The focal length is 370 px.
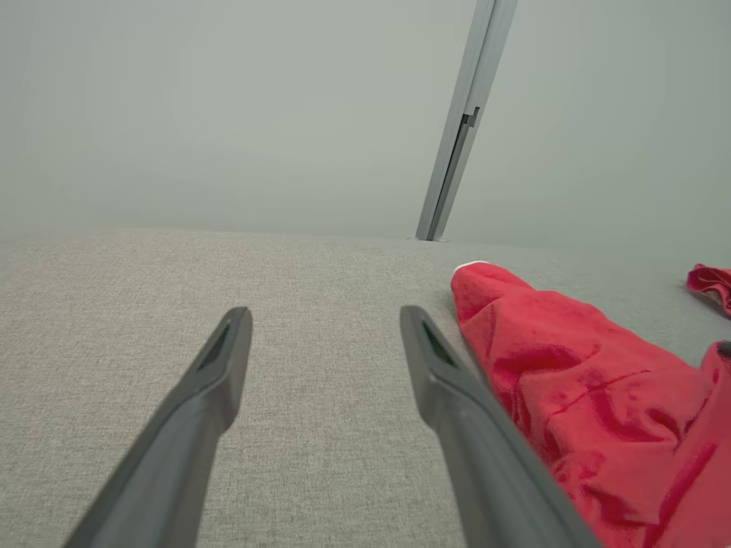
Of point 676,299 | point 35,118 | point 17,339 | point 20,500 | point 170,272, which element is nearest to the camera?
point 20,500

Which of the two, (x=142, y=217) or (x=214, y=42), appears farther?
(x=142, y=217)

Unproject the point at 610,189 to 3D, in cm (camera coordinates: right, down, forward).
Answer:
(53.2, -18.3, 85.6)

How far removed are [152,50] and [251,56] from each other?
145 millimetres

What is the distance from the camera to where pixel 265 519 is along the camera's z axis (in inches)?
6.76

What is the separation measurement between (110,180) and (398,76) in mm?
525

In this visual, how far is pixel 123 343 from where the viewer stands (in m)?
0.250

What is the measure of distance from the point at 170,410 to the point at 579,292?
43.9 centimetres

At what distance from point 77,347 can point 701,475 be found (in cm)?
39.3

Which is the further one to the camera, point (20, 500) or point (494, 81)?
point (494, 81)

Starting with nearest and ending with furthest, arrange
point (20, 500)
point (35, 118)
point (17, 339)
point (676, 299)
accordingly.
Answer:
point (20, 500)
point (17, 339)
point (676, 299)
point (35, 118)

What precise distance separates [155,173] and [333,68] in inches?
13.81

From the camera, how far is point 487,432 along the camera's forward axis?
67mm

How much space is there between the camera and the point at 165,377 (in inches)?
9.01

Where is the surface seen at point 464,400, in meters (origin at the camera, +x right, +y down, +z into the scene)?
(0.019, 0.025, 0.073)

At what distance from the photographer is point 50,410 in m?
0.196

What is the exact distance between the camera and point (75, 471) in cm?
17.1

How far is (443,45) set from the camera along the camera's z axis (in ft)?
2.106

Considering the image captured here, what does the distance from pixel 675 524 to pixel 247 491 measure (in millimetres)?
208

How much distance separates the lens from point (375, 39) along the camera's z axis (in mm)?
612

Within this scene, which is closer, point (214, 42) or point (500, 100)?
point (214, 42)

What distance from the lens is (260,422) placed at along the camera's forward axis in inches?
8.40

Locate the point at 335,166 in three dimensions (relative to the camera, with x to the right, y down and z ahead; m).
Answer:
(-0.057, -0.199, 0.696)
